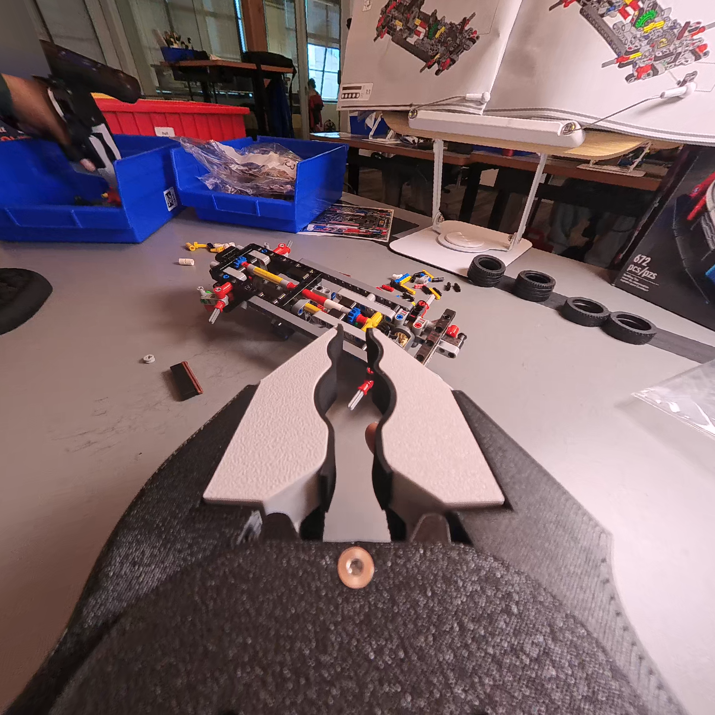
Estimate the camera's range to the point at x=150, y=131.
The depth of the point at x=150, y=131 is 668 millimetres.
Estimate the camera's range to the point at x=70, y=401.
The depth of the point at x=70, y=401 is 217 millimetres.
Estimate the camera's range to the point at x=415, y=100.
The depth of the point at x=415, y=100 is 396 millimetres.
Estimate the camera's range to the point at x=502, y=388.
The depth of the point at x=502, y=388 is 250 millimetres.
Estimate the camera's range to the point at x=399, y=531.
The depth of the point at x=399, y=531 is 162 millimetres.
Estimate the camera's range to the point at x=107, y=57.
The depth of the point at x=107, y=57 is 4950 millimetres.
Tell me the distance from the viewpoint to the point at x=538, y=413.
The distance between the lens and the point at x=538, y=413 is 231 millimetres.
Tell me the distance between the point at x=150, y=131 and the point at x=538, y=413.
Straight-line distance, the point at x=150, y=131 to the point at x=538, y=413: 922 millimetres.
